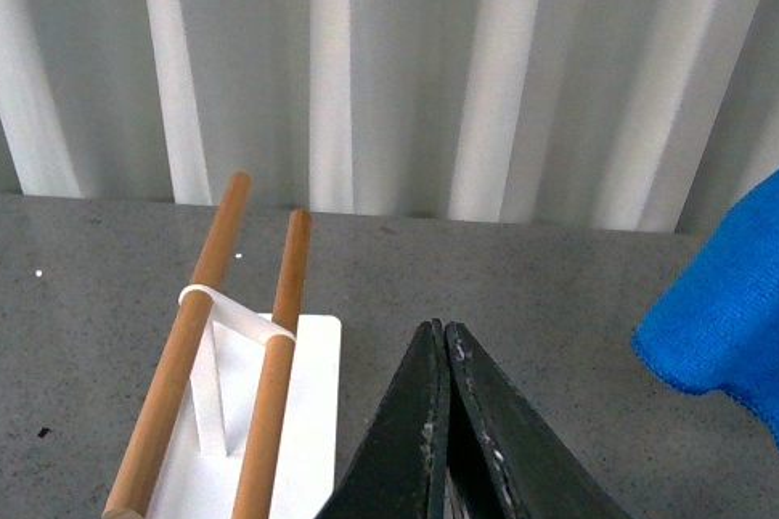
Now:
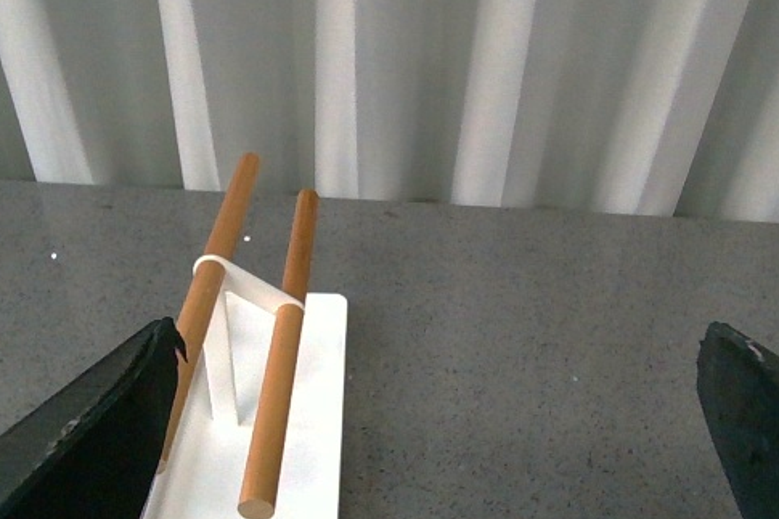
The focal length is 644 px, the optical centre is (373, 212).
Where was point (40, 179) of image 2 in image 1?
[27, 191]
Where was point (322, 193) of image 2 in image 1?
[315, 207]
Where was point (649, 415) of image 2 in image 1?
[653, 445]
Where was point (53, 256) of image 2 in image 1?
[38, 274]
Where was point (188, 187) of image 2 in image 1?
[179, 200]
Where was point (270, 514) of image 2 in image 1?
out of view
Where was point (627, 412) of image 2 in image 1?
[630, 441]
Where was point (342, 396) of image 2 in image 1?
[335, 424]
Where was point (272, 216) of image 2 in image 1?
[264, 231]
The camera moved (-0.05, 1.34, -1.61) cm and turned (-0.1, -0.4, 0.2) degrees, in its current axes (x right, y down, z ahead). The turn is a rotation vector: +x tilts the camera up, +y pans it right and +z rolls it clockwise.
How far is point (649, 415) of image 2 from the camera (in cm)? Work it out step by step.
In image 1: (653, 445)
Lens distortion: small
Corrected for the turn = (653, 445) rotated by (0.1, 0.4, -0.2) degrees = (659, 443)
Disparity in y = 443 - 415 = 28 px
Pixels from centre = 443 - 212 = 231 px
Depth = (focal length * move down - pixels from centre * move ahead) / disparity = (644 * 1.34 - 231 * (-1.61)) / 28 = (862.96 - (-371.91)) / 28 = 1234.87 / 28 = 44.1 cm
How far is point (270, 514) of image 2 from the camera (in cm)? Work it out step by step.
In image 1: out of view, so can't triangulate
Depth ≈ 24.9 cm
